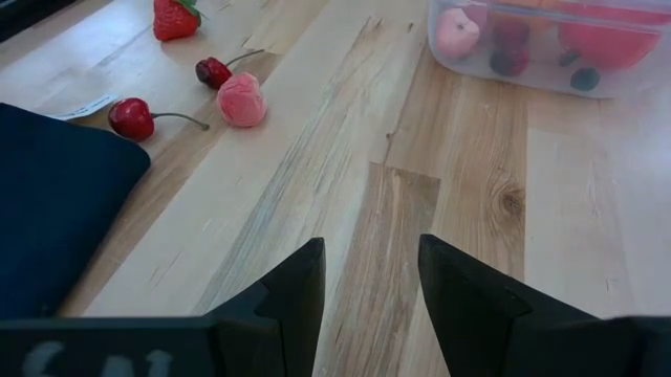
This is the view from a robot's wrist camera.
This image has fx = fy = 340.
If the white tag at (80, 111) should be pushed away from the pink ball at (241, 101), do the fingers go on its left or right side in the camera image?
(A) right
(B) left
A
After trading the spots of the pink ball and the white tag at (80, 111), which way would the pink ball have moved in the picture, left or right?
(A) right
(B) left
B
